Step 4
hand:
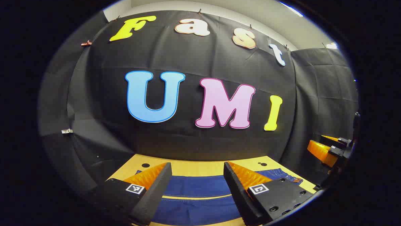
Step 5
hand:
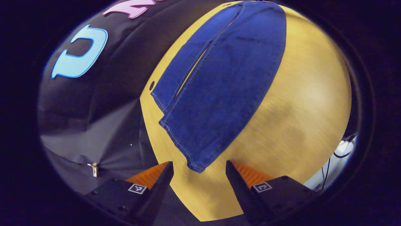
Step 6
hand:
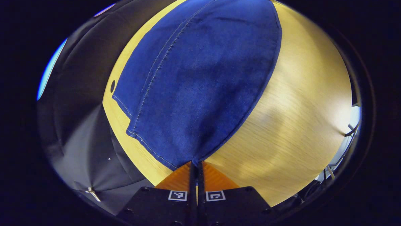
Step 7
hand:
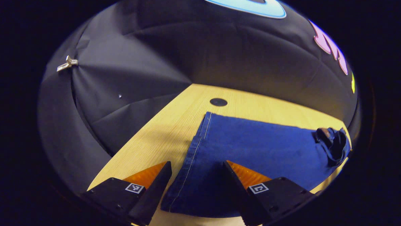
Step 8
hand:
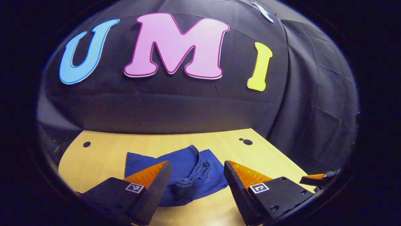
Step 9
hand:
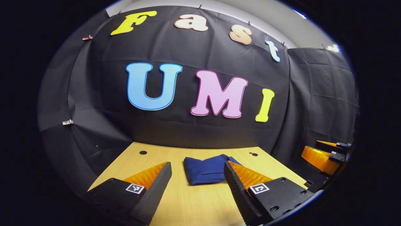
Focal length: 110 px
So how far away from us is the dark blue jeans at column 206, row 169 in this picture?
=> 517 mm
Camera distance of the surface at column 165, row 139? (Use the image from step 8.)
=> 494 mm
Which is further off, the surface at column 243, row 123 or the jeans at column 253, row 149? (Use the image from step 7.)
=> the surface at column 243, row 123
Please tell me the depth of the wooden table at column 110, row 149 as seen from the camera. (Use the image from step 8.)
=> 338 mm
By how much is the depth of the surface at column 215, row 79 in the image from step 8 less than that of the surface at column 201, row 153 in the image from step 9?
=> 340 mm
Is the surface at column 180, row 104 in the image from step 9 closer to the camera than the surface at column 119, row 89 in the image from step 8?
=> no
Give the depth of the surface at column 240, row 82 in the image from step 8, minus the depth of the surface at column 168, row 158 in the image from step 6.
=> 276 mm
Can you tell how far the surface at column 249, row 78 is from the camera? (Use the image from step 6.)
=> 118 mm
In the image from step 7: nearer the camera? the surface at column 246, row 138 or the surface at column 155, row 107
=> the surface at column 246, row 138
